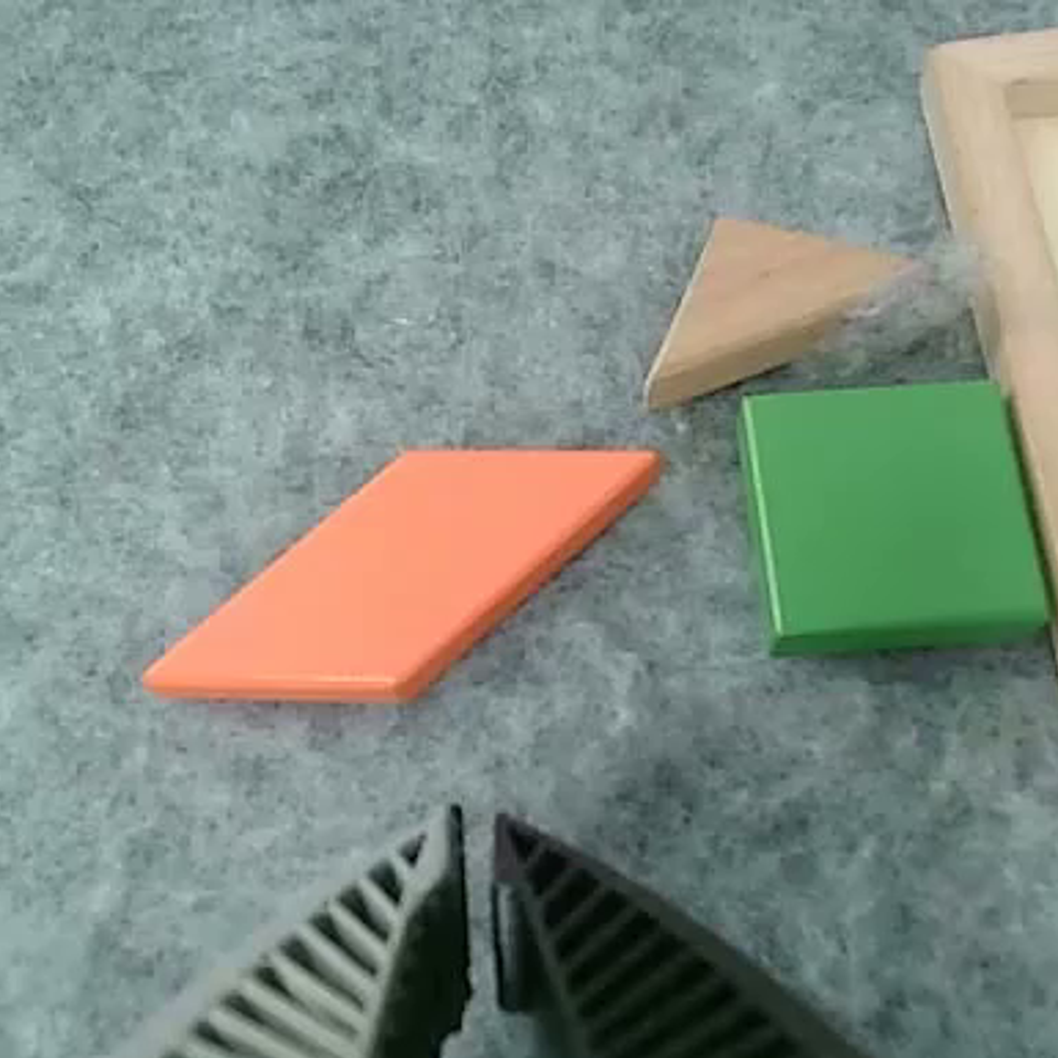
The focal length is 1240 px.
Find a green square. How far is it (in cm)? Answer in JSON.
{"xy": [888, 515], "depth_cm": 15.5}
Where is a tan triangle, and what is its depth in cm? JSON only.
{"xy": [765, 300], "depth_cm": 17.3}
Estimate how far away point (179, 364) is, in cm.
17.4
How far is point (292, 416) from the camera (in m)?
0.171
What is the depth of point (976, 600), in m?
0.151
